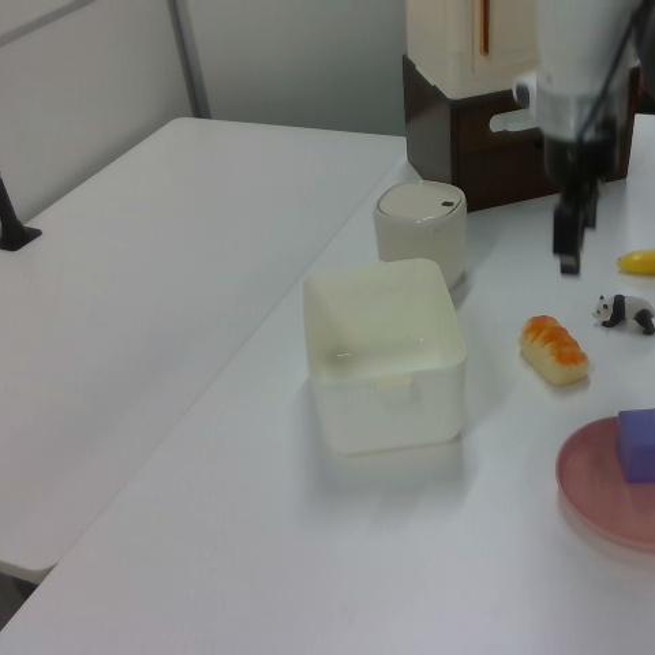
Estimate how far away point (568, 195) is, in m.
0.856
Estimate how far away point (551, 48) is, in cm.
75.3
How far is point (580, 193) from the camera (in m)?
0.850
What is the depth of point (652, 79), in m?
0.693
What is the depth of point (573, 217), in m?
0.836
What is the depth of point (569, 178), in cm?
84.2
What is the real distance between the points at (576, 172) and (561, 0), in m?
0.176
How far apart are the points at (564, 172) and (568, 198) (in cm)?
3.1
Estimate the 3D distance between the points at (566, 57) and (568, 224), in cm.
16.8
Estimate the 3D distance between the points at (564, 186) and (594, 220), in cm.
12.8
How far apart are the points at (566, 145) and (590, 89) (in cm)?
7.8
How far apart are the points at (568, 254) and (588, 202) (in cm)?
6.0
